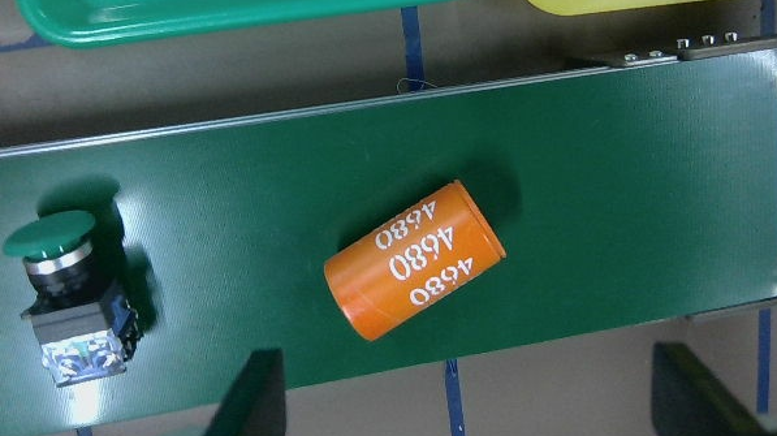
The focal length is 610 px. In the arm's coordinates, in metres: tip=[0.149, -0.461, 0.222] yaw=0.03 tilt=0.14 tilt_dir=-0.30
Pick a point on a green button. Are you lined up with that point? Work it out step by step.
Green button: at (54, 234)
Where the gripper would land: (405, 215)
Gap right in the picture: about -0.162 m
Gap up in the picture: about 0.002 m
Picture right, in the arm's axes = (cos(yaw), sin(yaw)) = (cos(0.03), sin(0.03)) = (1.000, 0.030)
Picture up, in the arm's axes = (-sin(yaw), cos(yaw)) = (-0.030, 1.000)
Move = gap right * picture right + gap up * picture up = -0.162 * (1.000, 0.030) + 0.002 * (-0.030, 1.000) = (-0.162, -0.003) m
Target = tip + move = (0.149, -0.461) + (-0.162, -0.003) = (-0.013, -0.464) m
Length of the move = sqrt((-0.162)^2 + (-0.003)^2) = 0.162 m
Lined up (within 0.02 m)? 0.162 >= 0.02, so no
